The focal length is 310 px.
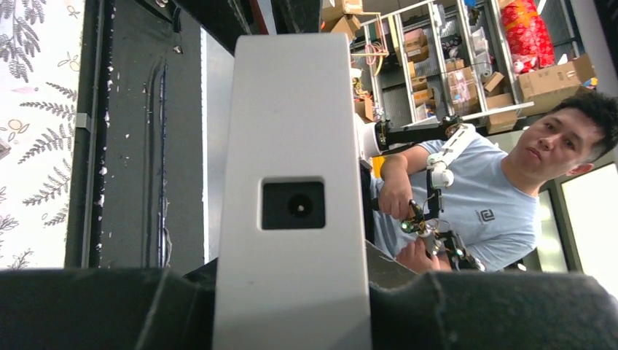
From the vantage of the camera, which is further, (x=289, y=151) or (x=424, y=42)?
(x=424, y=42)

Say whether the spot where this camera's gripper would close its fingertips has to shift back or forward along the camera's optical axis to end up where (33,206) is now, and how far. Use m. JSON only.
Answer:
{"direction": "forward", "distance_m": 0.073}

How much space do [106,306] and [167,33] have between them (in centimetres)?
40.6

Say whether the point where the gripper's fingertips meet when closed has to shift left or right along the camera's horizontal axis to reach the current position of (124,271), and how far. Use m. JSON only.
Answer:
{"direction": "left", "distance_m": 0.019}

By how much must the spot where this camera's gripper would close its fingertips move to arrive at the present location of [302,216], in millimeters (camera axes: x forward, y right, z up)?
(-97, 1, 12)

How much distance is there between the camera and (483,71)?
3439mm

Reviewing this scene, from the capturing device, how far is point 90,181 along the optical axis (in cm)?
26.2

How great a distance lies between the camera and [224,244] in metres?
0.050

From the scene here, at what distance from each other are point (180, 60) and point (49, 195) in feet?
0.710

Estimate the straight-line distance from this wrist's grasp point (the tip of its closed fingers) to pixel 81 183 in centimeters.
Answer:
21.5

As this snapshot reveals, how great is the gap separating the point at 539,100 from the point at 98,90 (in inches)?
154.24

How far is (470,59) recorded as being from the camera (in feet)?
11.512

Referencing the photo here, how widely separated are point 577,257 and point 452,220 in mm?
3866

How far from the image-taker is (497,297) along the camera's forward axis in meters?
0.033

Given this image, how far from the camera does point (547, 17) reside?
3497 millimetres

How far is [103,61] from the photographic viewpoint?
11.38 inches

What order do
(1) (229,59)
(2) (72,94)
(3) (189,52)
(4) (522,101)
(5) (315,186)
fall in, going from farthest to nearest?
(4) (522,101), (1) (229,59), (3) (189,52), (2) (72,94), (5) (315,186)

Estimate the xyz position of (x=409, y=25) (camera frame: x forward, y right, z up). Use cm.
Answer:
(399.9, 126.8, 196.7)

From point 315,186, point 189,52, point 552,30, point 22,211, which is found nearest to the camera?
point 315,186

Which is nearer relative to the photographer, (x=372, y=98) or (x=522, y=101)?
(x=522, y=101)

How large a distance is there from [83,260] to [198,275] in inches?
9.30

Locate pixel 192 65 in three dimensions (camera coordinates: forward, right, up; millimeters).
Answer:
(396, -150, 144)

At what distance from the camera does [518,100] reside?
3220 mm

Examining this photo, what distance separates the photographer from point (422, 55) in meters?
3.870

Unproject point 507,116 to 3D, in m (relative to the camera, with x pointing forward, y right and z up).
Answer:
(3.251, 2.063, 0.649)

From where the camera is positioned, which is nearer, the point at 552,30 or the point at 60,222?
the point at 60,222

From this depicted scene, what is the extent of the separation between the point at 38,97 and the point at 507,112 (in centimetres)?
379.6
